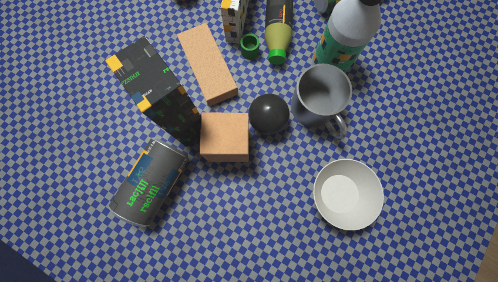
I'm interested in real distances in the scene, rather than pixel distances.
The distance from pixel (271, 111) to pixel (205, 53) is 16.5cm.
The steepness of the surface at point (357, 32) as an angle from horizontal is 59°.
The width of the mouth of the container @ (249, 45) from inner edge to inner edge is 2.6cm.
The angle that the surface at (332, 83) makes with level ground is 88°.
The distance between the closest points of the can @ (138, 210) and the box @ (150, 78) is 1.2cm.
